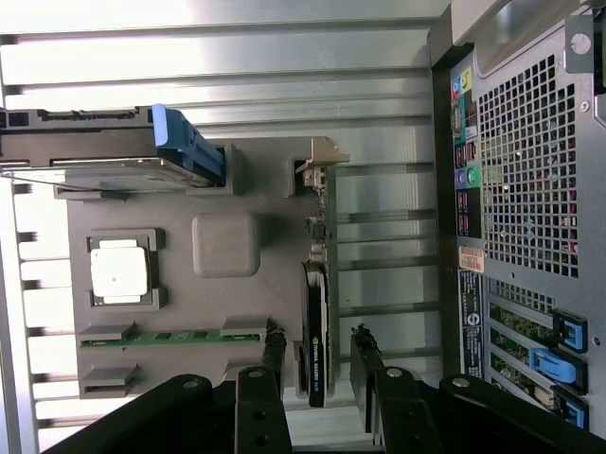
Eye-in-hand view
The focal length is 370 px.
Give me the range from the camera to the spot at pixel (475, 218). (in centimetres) Somewhere near 26.7cm.
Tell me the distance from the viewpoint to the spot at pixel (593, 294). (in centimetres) About 16.6cm from the camera.
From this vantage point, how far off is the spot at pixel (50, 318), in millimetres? Somewhere near 311mm.
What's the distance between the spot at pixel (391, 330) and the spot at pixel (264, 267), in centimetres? I'd say 12.1cm.
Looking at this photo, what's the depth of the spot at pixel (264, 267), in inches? 12.1in or so.
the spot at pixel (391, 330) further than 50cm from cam nope
